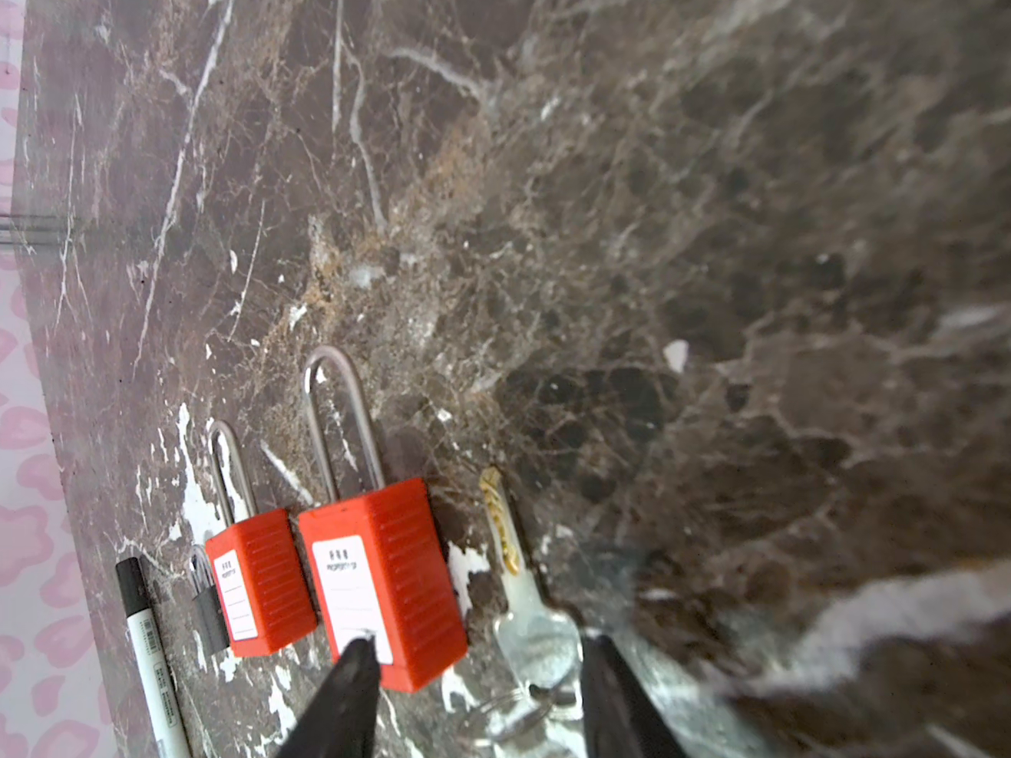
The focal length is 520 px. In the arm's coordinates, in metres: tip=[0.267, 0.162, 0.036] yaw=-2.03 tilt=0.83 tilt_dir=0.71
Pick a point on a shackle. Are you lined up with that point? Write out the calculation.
Shackle: pixel (328, 353)
Going straight down, the gripper lands at: (559, 599)
Offset right in the image ~ -0.071 m
Offset up in the image ~ 0.046 m
Image right, in the arm's axes = (cos(yaw), sin(yaw)) = (cos(-2.03), sin(-2.03)) = (-0.443, -0.896)
Image up, in the arm's axes = (-sin(yaw), cos(yaw)) = (0.896, -0.443)
Move = offset right * image right + offset up * image up = -0.071 * (-0.443, -0.896) + 0.046 * (0.896, -0.443) = (0.073, 0.043) m
Goal = tip + move = (0.267, 0.162) + (0.073, 0.043) = (0.340, 0.205) m
Length of the move = sqrt(0.073**2 + 0.043**2) = 0.085 m
Lined up (within 0.02 m)? 0.085 >= 0.02, so no
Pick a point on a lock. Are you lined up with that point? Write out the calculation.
Lock: pixel (374, 551)
Going straight down, the gripper lands at: (559, 599)
Offset right in the image ~ -0.041 m
Offset up in the image ~ 0.004 m
Image right, in the arm's axes = (cos(yaw), sin(yaw)) = (cos(-2.03), sin(-2.03)) = (-0.443, -0.896)
Image up, in the arm's axes = (-sin(yaw), cos(yaw)) = (0.896, -0.443)
Move = offset right * image right + offset up * image up = -0.041 * (-0.443, -0.896) + 0.004 * (0.896, -0.443) = (0.022, 0.035) m
Goal = tip + move = (0.267, 0.162) + (0.022, 0.035) = (0.289, 0.197) m
Length of the move = sqrt(0.022**2 + 0.035**2) = 0.041 m
Lined up (within 0.02 m)? 0.041 >= 0.02, so no
